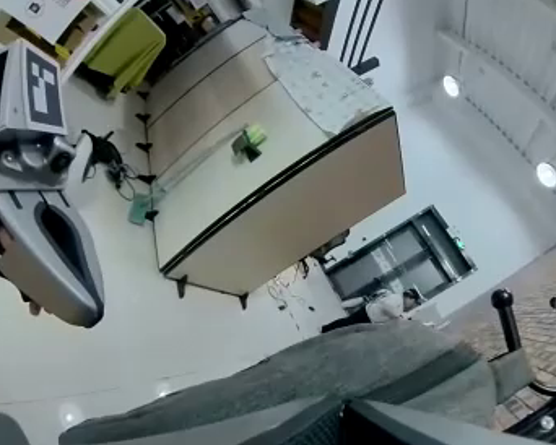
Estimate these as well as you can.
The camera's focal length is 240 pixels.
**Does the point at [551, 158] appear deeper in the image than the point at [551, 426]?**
yes

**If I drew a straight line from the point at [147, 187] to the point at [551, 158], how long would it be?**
approximately 17.7 ft

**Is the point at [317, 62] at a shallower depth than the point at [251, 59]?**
yes

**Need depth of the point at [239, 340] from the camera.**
approximately 5.7 ft

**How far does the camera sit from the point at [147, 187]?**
approximately 6.2 ft

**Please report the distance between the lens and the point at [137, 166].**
approximately 6.4 ft

